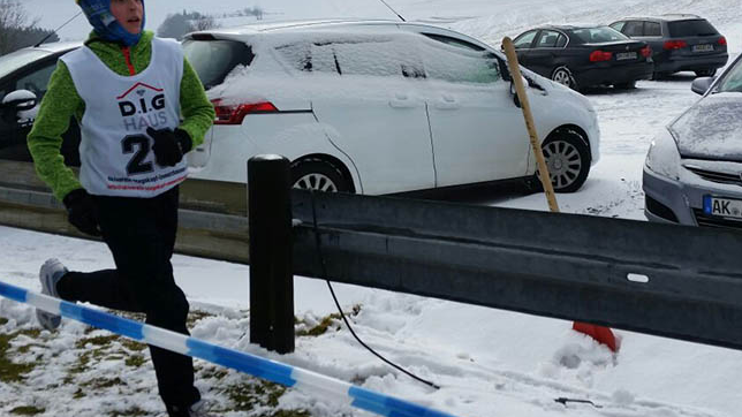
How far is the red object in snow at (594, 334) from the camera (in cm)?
451.2
